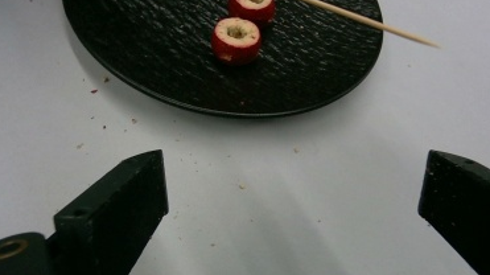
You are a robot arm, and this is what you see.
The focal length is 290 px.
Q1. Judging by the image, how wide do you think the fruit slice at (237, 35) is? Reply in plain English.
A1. The fruit slice at (237, 35) is roughly 1.1 in across.

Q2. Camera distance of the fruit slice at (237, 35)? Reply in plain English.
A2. In camera coordinates, the fruit slice at (237, 35) has a depth of 6.9 in.

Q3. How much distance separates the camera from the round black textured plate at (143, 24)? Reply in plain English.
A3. The round black textured plate at (143, 24) is at a depth of 6.8 in.

